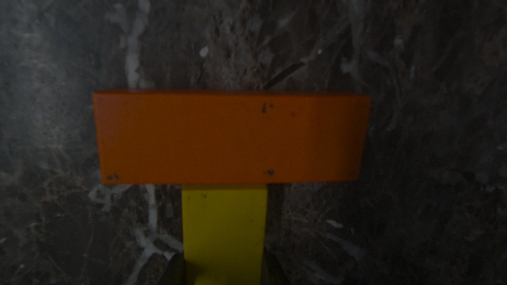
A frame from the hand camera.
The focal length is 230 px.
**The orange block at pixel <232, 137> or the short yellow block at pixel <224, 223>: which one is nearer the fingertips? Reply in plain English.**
The short yellow block is closer.

